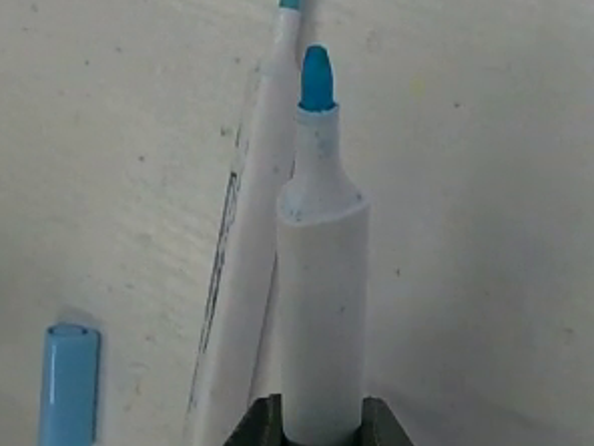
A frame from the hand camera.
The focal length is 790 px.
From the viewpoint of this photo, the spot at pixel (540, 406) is 16 cm away.
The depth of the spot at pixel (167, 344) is 18 cm.
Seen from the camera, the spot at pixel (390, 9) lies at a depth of 16 cm.
